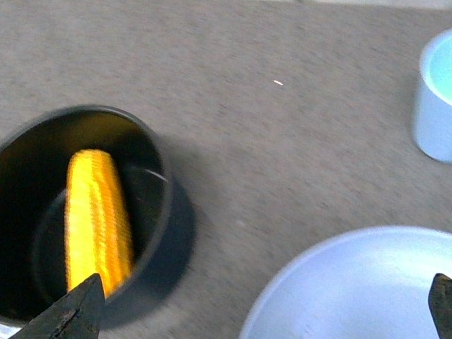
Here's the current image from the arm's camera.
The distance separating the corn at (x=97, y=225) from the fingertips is 23.4 cm.
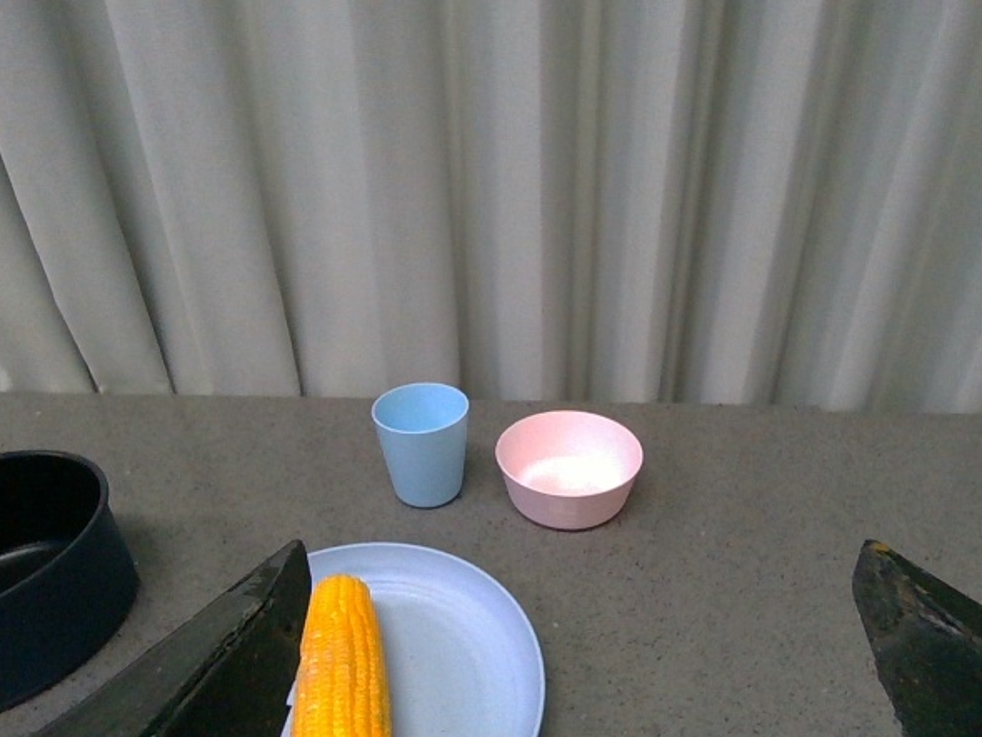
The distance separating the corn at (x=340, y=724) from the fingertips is 27.5 cm.
